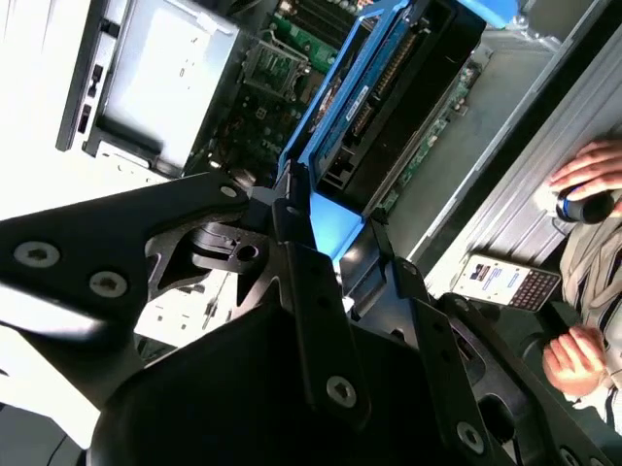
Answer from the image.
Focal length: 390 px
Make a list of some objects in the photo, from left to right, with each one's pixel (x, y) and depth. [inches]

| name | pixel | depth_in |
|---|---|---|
| green circuit board | [260, 124] | 18.3 |
| green circuit board | [322, 56] | 17.2 |
| green circuit board | [454, 104] | 18.1 |

